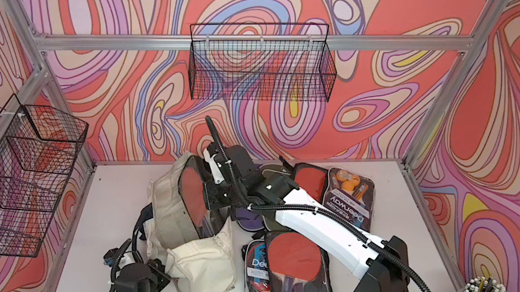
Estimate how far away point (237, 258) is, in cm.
97.8
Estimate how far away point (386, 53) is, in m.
0.963
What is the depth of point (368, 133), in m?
1.183
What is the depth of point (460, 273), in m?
1.002
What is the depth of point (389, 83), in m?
1.036
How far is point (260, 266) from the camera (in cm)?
92.8
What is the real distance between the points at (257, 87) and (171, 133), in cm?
33.9
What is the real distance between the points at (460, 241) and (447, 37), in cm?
58.6
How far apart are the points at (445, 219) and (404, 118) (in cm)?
35.9
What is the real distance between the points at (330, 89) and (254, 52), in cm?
27.2
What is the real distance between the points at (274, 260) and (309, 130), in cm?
50.3
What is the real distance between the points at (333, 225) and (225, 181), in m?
0.221
